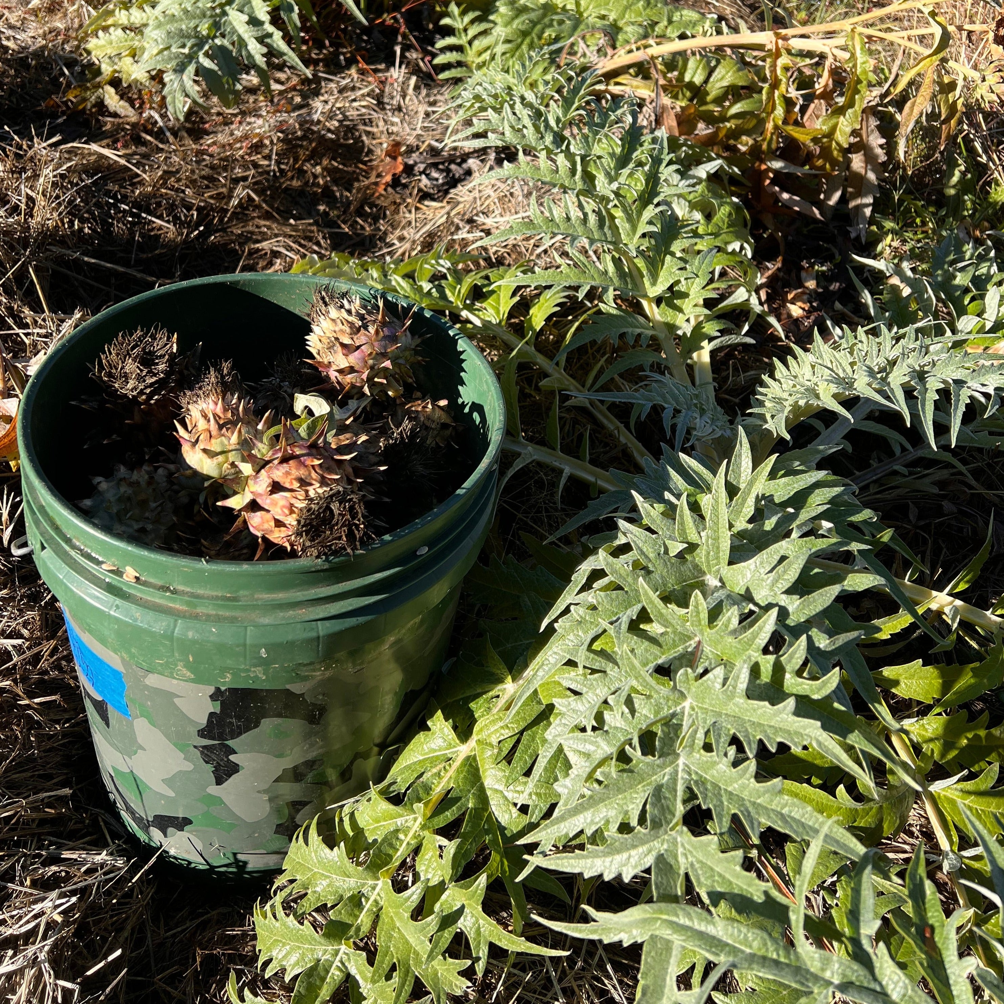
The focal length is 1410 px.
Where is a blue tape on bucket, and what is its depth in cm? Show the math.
Pixel: (98, 673)
Edge pixels: (65, 619), (131, 717)
Size in pixels = sqrt((131 - 65)**2 + (717 - 619)**2) = 118 px
Real size ~ 7.7 cm
Depth = focal length * real size / size in pixels = 1410 * 7.7 / 118 = 92.0 cm
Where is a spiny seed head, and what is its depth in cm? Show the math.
Pixel: (293, 477)
Edge pixels: (227, 507), (368, 437)
Size in pixels = sqrt((368 - 227)**2 + (507 - 437)**2) = 157 px
Real size ~ 9.5 cm
Depth = focal length * real size / size in pixels = 1410 * 9.5 / 157 = 85.3 cm
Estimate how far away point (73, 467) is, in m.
0.96
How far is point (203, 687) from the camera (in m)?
0.87
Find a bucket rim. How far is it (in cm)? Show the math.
Pixel: (258, 565)
Edge pixels: (17, 437), (503, 425)
Size in pixels = sqrt((503 - 17)**2 + (437 - 425)**2) = 486 px
Real size ~ 29.9 cm
Depth = focal length * real size / size in pixels = 1410 * 29.9 / 486 = 86.7 cm
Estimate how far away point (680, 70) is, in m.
1.36
